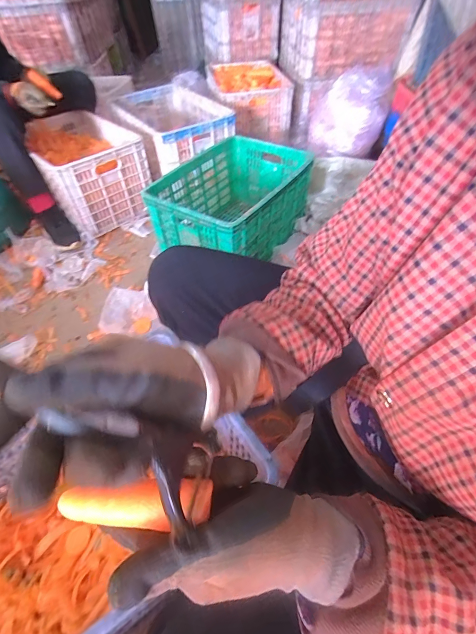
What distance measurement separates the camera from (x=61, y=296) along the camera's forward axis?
3.421 feet

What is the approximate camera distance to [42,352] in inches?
35.30

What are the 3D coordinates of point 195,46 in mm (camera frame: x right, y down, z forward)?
(-296, -1896, 2233)

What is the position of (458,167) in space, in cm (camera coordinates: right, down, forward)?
(13.7, -9.3, 19.9)

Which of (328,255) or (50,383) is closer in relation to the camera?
(50,383)

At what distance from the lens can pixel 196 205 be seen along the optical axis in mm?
1174

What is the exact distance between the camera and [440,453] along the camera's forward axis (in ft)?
0.764

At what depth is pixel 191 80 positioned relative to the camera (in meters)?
2.011

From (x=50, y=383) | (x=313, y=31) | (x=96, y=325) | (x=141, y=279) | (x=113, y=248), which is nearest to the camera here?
(x=50, y=383)

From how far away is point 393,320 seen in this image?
0.751 ft

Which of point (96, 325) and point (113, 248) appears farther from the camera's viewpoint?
point (113, 248)

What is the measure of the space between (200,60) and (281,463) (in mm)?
2695

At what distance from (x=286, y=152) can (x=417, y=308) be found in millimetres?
1067

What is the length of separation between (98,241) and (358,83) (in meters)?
1.081

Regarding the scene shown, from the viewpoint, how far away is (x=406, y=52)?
1.142 meters

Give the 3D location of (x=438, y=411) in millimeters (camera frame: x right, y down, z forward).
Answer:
(135, 64, 215)

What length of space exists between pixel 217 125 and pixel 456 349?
1305mm

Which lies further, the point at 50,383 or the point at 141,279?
the point at 141,279

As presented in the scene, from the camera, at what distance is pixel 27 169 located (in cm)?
116.7

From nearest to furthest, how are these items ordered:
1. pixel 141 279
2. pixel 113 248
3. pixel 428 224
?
pixel 428 224
pixel 141 279
pixel 113 248

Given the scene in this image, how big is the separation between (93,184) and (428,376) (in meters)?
1.222

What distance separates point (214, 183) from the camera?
120.2 cm

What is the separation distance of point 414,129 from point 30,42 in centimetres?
250.1
